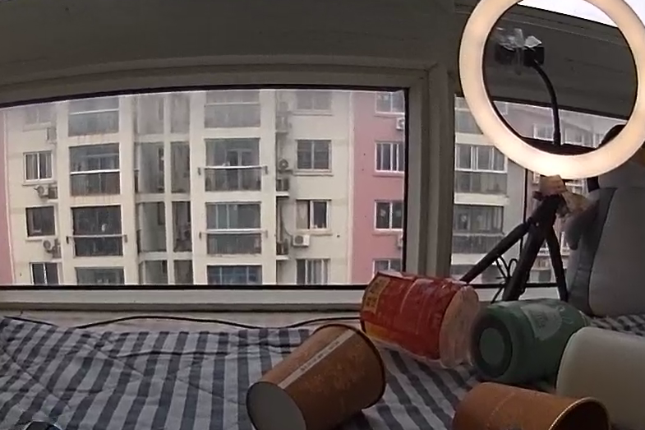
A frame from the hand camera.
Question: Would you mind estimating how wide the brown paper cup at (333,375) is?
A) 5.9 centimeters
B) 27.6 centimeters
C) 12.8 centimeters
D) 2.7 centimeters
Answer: A

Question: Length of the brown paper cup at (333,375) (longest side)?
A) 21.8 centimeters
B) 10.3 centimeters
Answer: B

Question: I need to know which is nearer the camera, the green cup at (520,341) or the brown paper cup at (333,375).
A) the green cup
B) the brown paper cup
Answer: B

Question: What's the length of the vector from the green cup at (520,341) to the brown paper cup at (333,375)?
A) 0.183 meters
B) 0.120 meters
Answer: A

